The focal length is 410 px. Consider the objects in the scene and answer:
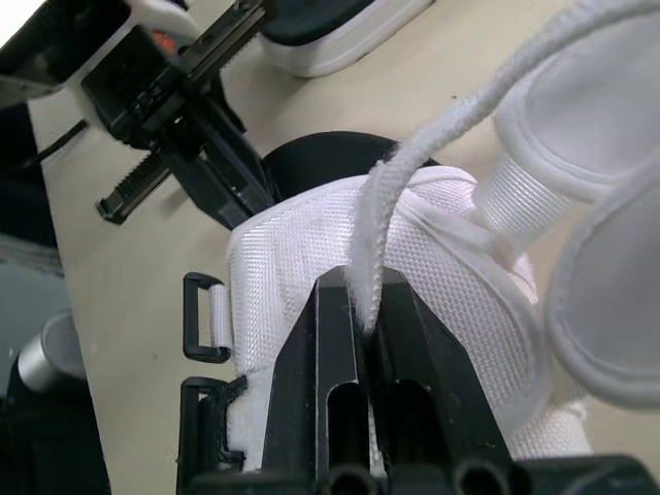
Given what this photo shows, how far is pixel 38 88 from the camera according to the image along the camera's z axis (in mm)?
129

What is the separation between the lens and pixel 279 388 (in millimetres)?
62

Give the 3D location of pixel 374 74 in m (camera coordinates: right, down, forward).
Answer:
(0.023, -0.091, 0.211)

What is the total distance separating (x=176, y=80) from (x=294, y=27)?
0.088 metres

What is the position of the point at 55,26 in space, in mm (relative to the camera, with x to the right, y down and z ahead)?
(-76, -61, 110)

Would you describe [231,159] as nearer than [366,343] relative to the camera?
No

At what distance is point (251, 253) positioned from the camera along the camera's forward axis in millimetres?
128

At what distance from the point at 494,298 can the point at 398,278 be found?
0.030 m

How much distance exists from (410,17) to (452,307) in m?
0.173

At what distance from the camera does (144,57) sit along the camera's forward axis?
140mm

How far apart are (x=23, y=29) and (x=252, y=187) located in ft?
0.244

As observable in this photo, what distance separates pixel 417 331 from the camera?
6.8 centimetres

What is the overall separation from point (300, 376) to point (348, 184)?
2.71 inches

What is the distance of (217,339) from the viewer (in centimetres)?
12.7

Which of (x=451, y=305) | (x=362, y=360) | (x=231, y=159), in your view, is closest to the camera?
(x=362, y=360)

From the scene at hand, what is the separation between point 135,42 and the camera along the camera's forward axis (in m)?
0.140

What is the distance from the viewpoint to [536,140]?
109 millimetres

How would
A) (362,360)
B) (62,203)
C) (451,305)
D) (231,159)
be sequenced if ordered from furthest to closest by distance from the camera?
(62,203) > (231,159) > (451,305) > (362,360)

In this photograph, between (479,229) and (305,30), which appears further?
(305,30)

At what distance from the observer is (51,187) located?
0.299 meters

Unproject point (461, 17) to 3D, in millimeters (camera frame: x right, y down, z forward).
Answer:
(66, -117, 202)

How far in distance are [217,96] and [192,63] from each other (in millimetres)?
22

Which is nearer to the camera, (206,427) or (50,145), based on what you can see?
(206,427)
